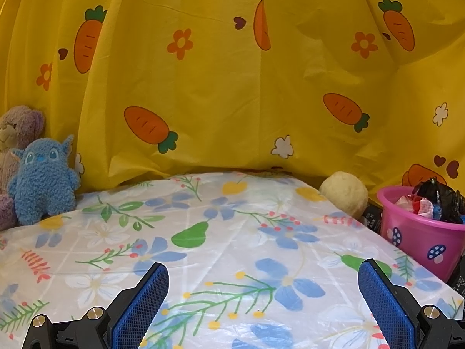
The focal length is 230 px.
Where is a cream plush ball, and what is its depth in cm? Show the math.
Position in the image: (344, 193)
Endpoints: (326, 178), (367, 206)
Size in pixels = √((367 − 326)² + (206 − 178)²) = 50 px
Actual size ≈ 13.5 cm
Distance from the camera = focal length × actual size ÷ size in pixels = 230 × 13.5 ÷ 50 = 62.1 cm
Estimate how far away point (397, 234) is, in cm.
36.4
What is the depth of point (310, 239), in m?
0.393
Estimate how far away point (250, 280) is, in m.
0.290
